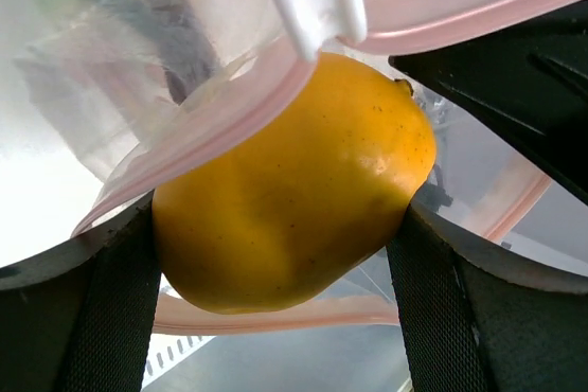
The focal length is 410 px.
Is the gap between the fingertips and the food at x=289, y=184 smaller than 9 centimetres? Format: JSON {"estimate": true}
